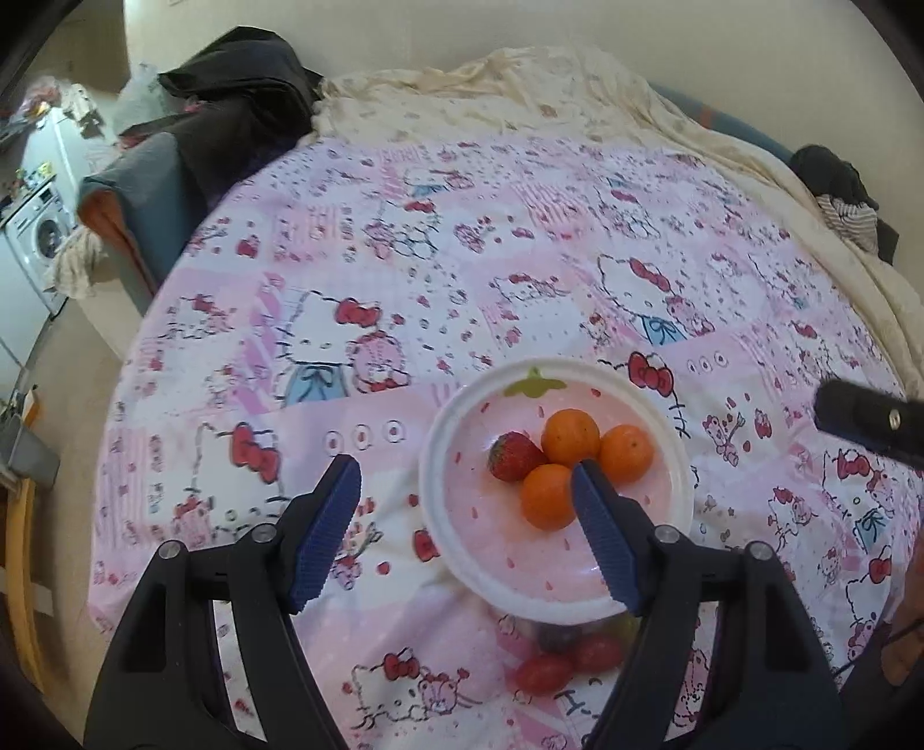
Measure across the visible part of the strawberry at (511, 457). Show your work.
Real span ≈ 3.4 cm
Edges: (491, 472), (532, 443)
Span in the image = √((532 - 491)² + (472 - 443)²) = 50 px
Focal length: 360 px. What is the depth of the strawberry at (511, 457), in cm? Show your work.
Depth = focal length · real span / span in the image = 360 · 3.4 / 50 = 24.5 cm
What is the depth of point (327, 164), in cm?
49.3
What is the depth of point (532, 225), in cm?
42.0
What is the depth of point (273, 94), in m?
0.642
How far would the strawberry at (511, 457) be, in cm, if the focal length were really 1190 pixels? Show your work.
Depth = focal length · real span / span in the image = 1190 · 3.4 / 50 = 80.9 cm
